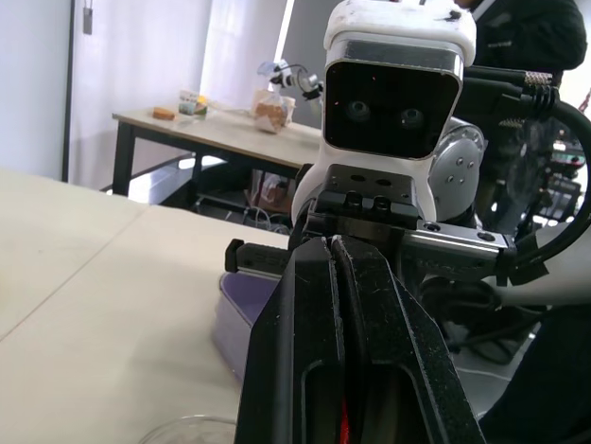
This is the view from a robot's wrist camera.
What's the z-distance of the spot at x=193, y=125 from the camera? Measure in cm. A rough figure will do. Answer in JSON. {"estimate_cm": 128}
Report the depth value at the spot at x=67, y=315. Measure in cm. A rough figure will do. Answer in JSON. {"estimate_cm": 38}
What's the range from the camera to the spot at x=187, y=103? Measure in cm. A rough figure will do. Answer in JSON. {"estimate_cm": 140}
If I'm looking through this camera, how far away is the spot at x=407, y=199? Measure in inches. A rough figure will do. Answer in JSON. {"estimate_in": 6}
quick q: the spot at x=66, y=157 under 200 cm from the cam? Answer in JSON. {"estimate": true}
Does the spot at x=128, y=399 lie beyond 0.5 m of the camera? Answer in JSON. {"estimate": false}
